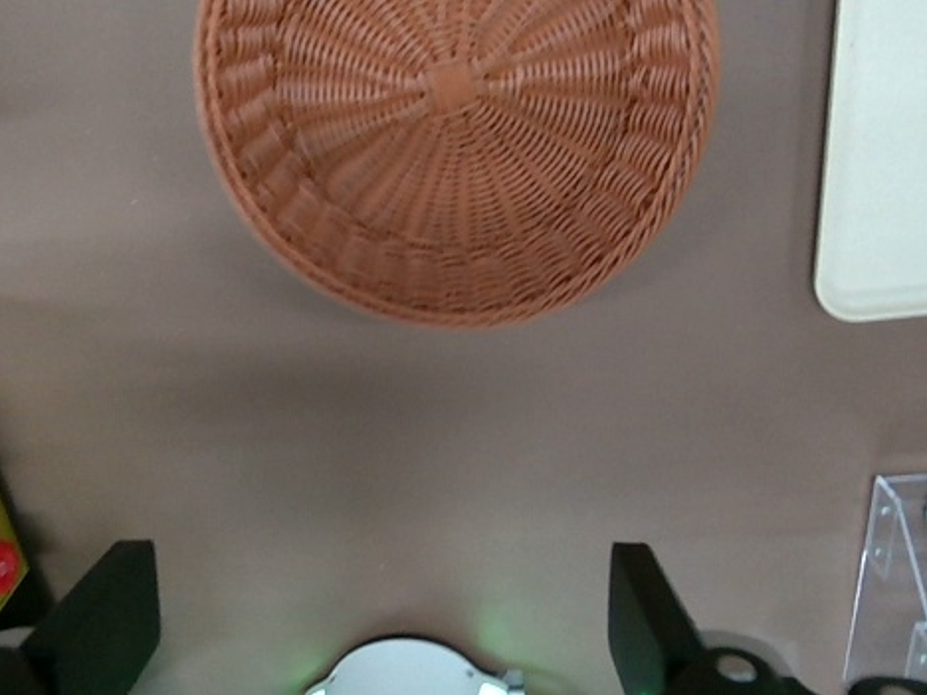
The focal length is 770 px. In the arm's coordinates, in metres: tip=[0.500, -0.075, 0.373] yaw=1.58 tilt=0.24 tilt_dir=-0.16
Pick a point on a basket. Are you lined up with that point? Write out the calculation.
Basket: at (460, 68)
Where the gripper would land: (445, 170)
Offset right in the image ≈ 0.010 m
Offset up in the image ≈ 0.064 m
Image right, in the arm's axes = (cos(yaw), sin(yaw)) = (cos(1.58), sin(1.58)) = (-0.009, 1.000)
Image up, in the arm's axes = (-sin(yaw), cos(yaw)) = (-1.000, -0.009)
Move = offset right × image right + offset up × image up = 0.010 × (-0.009, 1.000) + 0.064 × (-1.000, -0.009) = (-0.064, 0.009) m
New position = tip + move = (0.500, -0.075) + (-0.064, 0.009) = (0.436, -0.066) m
Distance to move = √((-0.064)² + 0.009²) = 0.065 m
Lined up (within 0.02 m)? 0.065 ≥ 0.02, so no
